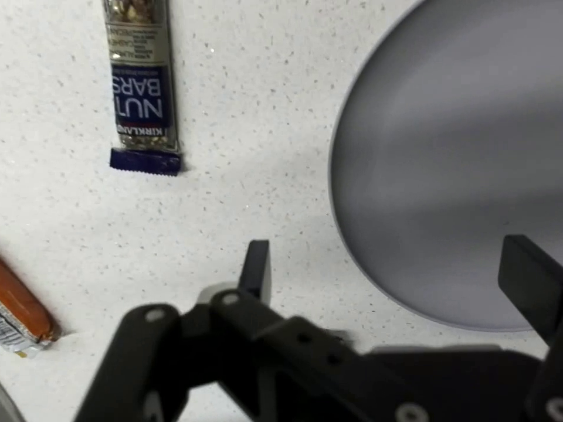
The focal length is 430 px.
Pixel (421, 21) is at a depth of 0.254 m.
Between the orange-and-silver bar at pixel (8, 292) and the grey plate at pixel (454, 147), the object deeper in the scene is the orange-and-silver bar.
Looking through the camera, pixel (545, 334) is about 0.129 m away.
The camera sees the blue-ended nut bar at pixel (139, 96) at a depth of 0.276 m.
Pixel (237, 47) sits 0.273 m from the camera.
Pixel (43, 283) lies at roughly 0.369 m from the camera.
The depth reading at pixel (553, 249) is 0.307 m.
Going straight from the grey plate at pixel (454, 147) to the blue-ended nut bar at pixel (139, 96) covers 0.208 m.
